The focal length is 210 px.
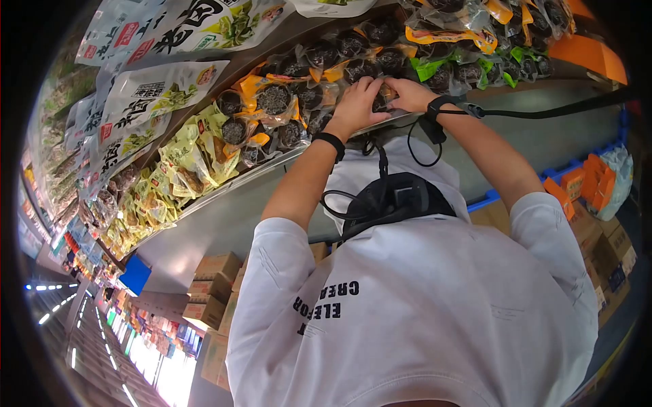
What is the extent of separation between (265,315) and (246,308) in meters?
0.028

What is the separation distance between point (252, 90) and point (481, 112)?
50.0 cm

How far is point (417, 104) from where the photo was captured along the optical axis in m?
0.370

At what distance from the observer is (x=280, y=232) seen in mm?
267

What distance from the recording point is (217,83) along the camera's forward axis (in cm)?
35.7

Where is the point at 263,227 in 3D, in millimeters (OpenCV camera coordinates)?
(-102, 27, 277)

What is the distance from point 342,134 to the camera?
1.295ft

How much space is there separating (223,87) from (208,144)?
6.94 inches

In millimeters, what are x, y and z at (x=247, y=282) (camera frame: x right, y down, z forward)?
(-111, 93, 230)

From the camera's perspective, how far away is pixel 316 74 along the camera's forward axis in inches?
17.03

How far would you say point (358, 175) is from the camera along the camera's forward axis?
1.782 ft

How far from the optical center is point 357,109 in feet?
1.315

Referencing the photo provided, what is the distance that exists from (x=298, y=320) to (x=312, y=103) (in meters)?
0.484

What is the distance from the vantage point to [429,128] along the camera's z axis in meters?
0.373

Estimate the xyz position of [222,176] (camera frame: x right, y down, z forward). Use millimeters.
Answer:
(-350, -96, 561)

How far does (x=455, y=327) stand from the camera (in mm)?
136
